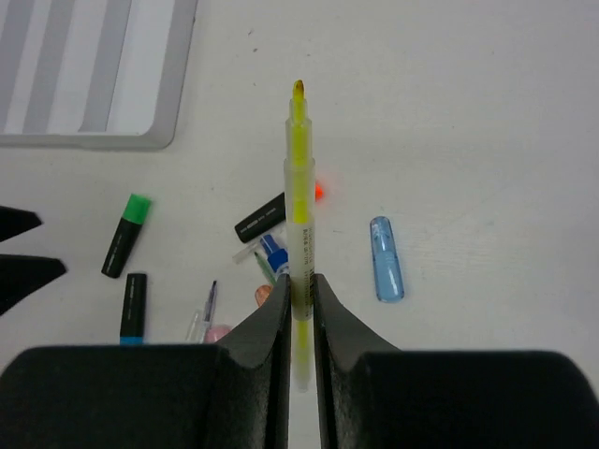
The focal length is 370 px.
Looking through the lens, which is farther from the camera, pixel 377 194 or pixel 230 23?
pixel 230 23

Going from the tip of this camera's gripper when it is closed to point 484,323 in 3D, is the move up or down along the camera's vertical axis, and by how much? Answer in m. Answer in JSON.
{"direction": "down", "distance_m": 0.070}

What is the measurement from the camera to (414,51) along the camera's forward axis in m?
0.405

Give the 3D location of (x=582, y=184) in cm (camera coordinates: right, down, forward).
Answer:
(26.0, -4.3, 34.3)

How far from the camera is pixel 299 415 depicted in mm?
371

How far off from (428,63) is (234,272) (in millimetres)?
314

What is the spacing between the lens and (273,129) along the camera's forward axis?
43.1cm

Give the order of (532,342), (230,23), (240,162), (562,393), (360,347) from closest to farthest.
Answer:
(562,393)
(360,347)
(532,342)
(240,162)
(230,23)

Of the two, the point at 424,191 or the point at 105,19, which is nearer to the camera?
the point at 424,191

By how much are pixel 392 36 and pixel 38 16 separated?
536 mm

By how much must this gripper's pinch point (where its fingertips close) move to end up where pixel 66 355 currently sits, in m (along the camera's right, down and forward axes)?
(-0.021, -0.006, -0.116)

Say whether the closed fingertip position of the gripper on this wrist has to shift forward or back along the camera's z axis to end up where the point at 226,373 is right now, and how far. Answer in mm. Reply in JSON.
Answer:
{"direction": "back", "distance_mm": 110}

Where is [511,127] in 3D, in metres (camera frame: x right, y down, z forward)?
(0.206, -0.103, 0.367)

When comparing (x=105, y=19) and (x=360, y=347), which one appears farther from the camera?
(x=105, y=19)

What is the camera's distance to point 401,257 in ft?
1.222

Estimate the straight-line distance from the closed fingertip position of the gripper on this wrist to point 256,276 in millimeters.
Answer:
265

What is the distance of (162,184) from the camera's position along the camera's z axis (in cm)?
45.7

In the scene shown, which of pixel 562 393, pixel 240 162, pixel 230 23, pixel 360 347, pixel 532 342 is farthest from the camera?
pixel 230 23

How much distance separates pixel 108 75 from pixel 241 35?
18.8 centimetres

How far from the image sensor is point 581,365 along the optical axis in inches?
12.60

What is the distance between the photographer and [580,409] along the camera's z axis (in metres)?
0.031

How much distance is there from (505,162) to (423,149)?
8.1 centimetres

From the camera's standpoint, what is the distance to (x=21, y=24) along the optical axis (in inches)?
21.65

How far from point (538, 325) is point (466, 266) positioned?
8.1 centimetres

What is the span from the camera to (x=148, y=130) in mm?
423

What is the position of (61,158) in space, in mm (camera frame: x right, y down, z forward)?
(-341, -100, 505)

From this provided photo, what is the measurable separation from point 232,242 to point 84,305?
0.212 meters
